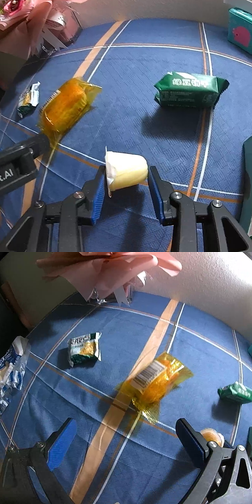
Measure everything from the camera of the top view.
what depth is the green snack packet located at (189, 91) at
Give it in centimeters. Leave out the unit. 12.8
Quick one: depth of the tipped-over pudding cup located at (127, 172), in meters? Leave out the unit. 0.106
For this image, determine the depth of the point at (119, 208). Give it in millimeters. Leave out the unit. 131
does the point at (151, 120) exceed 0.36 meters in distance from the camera No
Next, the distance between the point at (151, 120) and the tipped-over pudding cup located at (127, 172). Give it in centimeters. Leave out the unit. 8.0
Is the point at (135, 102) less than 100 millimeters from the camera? No
